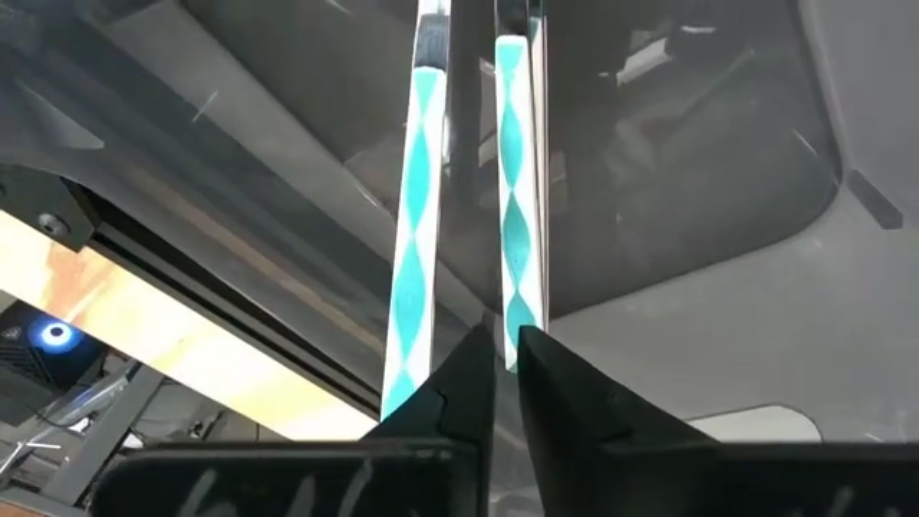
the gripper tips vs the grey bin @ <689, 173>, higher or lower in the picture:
lower
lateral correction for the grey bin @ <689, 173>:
right 5.5 cm
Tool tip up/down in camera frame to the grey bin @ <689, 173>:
up
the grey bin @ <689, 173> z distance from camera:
13.3 cm
